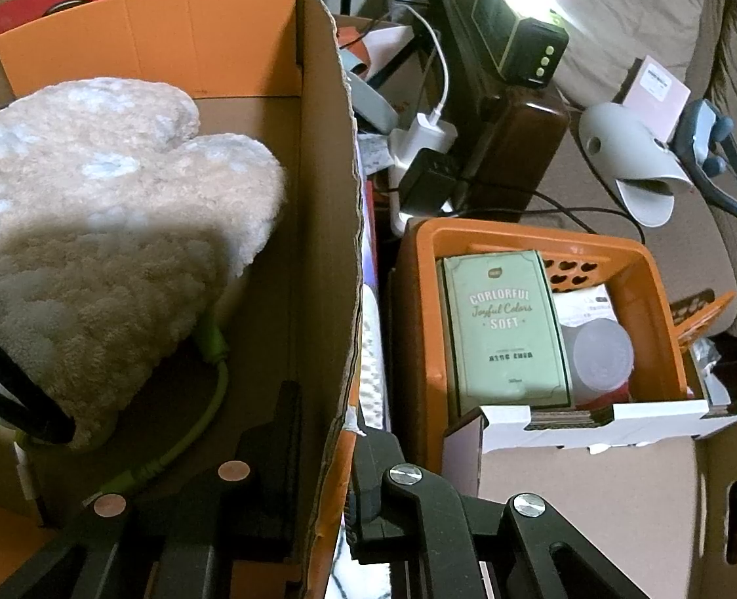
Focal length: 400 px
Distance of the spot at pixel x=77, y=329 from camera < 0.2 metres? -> Yes.
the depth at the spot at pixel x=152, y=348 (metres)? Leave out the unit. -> 0.116
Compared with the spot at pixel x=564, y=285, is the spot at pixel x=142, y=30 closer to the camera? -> Yes.
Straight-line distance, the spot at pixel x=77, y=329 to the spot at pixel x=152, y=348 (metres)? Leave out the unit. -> 0.027
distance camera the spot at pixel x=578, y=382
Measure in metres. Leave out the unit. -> 0.247
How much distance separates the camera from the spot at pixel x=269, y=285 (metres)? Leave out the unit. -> 0.182
